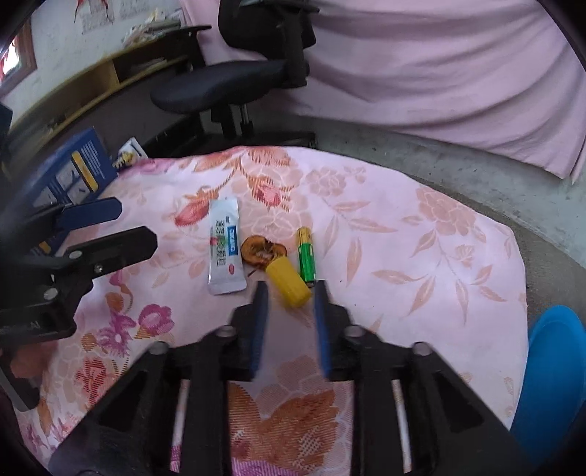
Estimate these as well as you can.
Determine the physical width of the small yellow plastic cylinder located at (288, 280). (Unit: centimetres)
1.6 centimetres
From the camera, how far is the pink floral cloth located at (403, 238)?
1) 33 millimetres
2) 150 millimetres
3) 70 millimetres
2) 150 millimetres
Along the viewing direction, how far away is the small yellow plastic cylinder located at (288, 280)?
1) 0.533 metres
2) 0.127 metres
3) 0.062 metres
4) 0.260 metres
2) 0.127 metres
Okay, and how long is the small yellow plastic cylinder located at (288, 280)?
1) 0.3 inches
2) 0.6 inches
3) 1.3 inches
3) 1.3 inches
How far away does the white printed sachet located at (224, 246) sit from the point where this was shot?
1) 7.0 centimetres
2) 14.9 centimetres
2) 14.9 centimetres
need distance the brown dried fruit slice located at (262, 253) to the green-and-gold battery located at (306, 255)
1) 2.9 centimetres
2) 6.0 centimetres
1) 2.9 centimetres
